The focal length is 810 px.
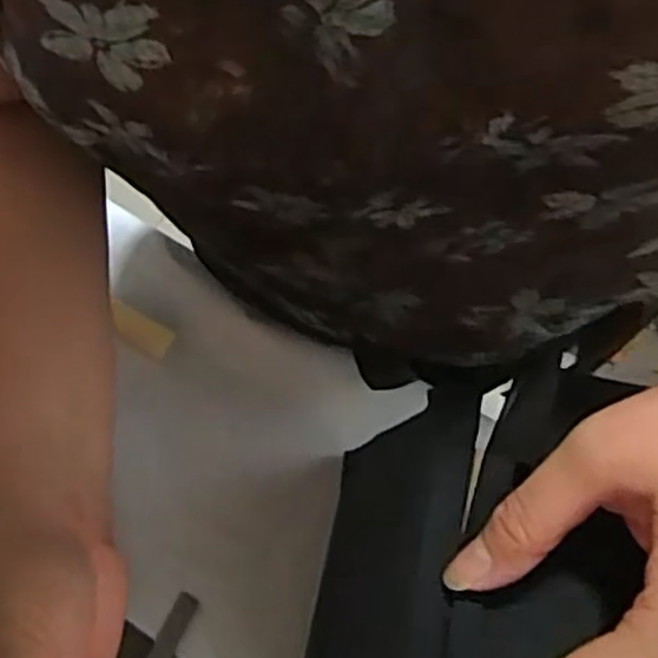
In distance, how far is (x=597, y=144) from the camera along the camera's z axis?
0.230m

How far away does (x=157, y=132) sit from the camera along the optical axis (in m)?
0.238

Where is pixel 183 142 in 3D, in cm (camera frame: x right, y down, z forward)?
(-4.4, -5.7, 24.0)

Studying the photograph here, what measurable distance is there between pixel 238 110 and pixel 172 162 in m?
0.035

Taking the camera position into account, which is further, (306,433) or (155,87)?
(306,433)

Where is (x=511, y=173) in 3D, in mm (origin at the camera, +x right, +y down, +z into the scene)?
(55, -48, 251)

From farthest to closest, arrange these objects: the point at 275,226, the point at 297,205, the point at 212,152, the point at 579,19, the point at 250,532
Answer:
the point at 250,532 > the point at 275,226 > the point at 297,205 > the point at 212,152 > the point at 579,19

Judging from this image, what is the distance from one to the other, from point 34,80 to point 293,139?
85mm

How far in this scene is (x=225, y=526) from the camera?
578 mm

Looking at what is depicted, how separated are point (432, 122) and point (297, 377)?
41.5cm

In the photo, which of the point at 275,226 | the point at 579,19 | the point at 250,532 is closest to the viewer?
the point at 579,19

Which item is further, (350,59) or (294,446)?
(294,446)

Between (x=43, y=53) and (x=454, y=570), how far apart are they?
0.663 ft

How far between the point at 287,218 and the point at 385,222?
0.035m

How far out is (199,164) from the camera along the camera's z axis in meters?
0.251

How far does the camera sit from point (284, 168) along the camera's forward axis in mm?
247

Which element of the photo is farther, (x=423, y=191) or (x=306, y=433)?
(x=306, y=433)

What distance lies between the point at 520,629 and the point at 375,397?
0.348 m

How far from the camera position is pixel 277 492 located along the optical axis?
59.6 cm

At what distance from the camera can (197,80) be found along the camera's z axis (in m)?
0.220

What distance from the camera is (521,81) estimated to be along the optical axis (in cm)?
20.9

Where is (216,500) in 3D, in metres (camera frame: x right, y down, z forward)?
(-0.081, 0.121, 0.582)

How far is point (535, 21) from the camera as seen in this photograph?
194 mm
